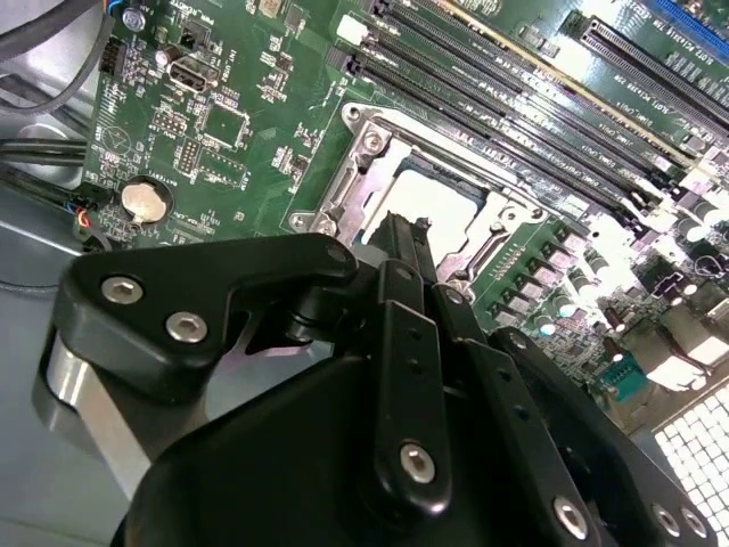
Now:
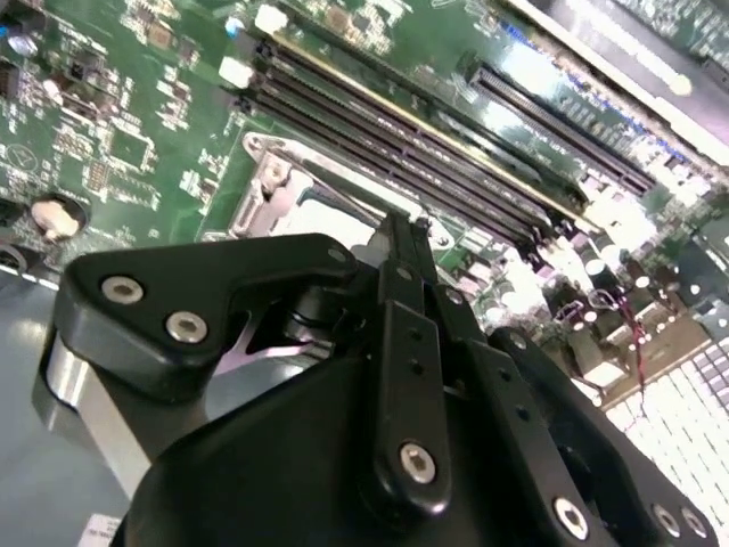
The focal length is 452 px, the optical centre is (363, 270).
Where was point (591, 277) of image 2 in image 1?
[692, 245]
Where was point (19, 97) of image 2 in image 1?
[123, 75]
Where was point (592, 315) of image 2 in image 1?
[693, 287]
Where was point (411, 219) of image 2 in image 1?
[506, 190]
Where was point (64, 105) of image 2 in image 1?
[173, 76]
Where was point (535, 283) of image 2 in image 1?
[629, 257]
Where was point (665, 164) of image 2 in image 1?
out of view
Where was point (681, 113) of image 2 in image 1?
out of view
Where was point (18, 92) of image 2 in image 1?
[123, 71]
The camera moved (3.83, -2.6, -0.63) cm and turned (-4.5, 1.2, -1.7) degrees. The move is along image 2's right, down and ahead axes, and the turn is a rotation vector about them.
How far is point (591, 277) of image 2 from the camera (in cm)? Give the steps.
In image 1: (692, 245)
Lens distortion: small
Without the rotation = (692, 245) rotated by (4.5, -1.2, 1.7) degrees = (681, 219)
Shift in x = 681 - 591 = 90 px
Pixels from centre = 681 - 363 = 318 px
Depth = (focal length * move right - pixels from centre * move ahead) / shift = (452 * 3.83 - 318 * (-0.63)) / 90 = (1731.16 - (-200.34)) / 90 = 1931.5 / 90 = 21.5 cm
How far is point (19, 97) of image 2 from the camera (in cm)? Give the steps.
In image 1: (123, 75)
Lens distortion: small
Without the rotation = (123, 75) rotated by (4.5, -1.2, 1.7) degrees = (108, 21)
Shift in x = 108 - 19 = 89 px
Pixels from centre = 108 - 363 = -255 px
Depth = (focal length * move right - pixels from centre * move ahead) / shift = (452 * 3.83 - (-255) * (-0.63)) / 89 = (1731.16 - 160.65) / 89 = 1570.51 / 89 = 17.6 cm
